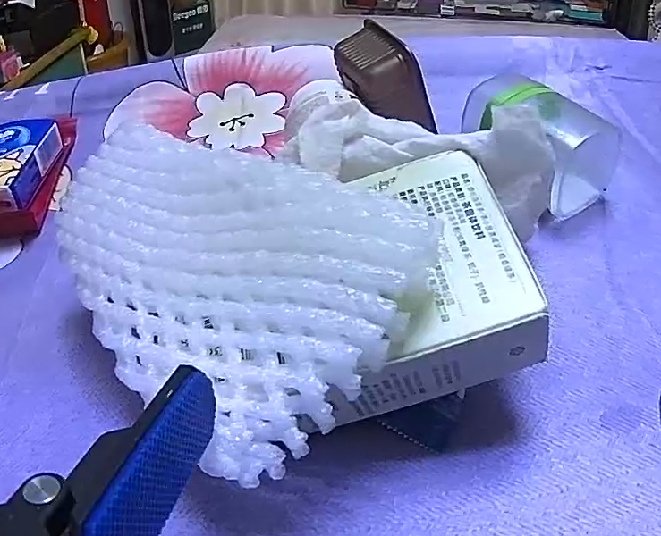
The spot at pixel (244, 329): more than 0.06 metres from the lens or not? (yes/no)
Yes
Say whether the spot at pixel (642, 418) sits closer to the lens than the spot at pixel (7, 387) does. (yes/no)
Yes
At what distance from the camera does the spot at pixel (277, 317) appear? In m, please.
0.143 metres
How far off is the spot at pixel (459, 146) from whoever took this picture? In m, please.
0.184 metres
How much more remote from the camera is the spot at pixel (532, 67) than the spot at pixel (55, 397)? In m, please.
0.167 metres
Find the distance between the spot at pixel (642, 418) and the spot at pixel (244, 329). In m, please.
0.139 metres
